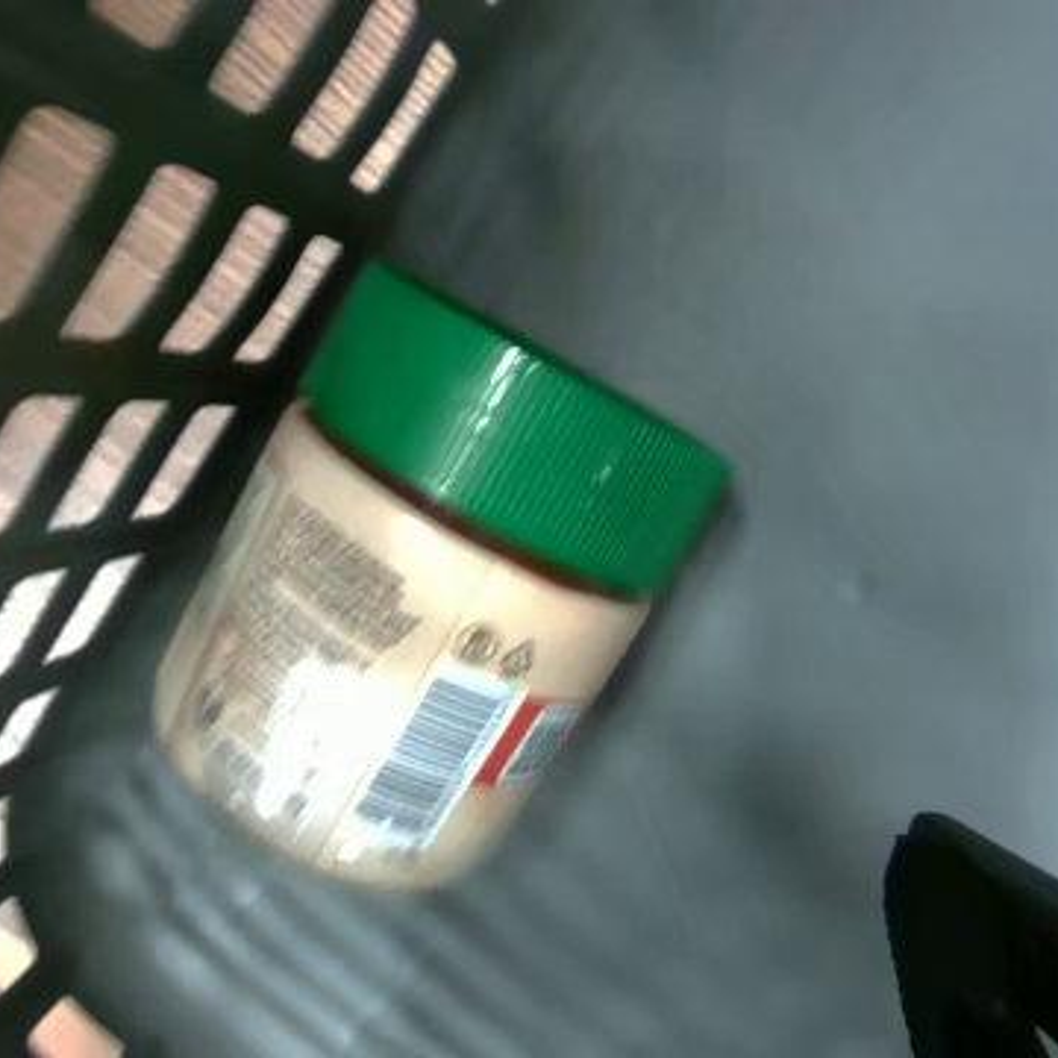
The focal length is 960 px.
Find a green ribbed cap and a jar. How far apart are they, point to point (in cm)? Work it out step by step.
Green ribbed cap: at (486, 424), depth ≈ 13.3 cm
Jar: at (474, 512), depth ≈ 13.5 cm
Gap in the image plane ≈ 1.2 cm
Depth gap = 13.5 - 13.3 = 0.2 cm
Distance = sqrt(gap in the image plane^2 + depth gap^2) = sqrt(1.2^2 + 0.2^2) = 1.2 cm
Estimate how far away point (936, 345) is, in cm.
18.1
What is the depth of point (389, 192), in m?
0.191
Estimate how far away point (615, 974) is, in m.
0.214
